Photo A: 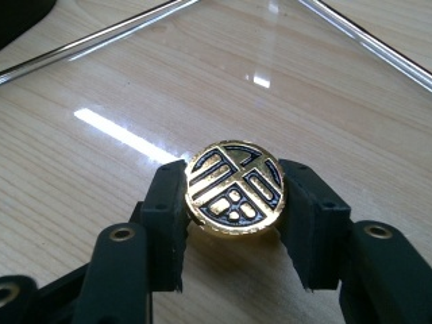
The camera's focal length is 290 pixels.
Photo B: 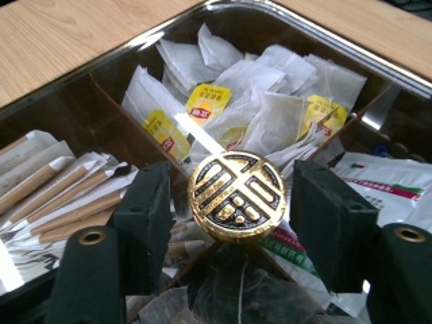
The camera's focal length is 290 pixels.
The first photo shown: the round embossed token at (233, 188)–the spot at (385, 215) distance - 72 mm
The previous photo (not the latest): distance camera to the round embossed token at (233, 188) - 88 mm
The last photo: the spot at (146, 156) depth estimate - 158 mm
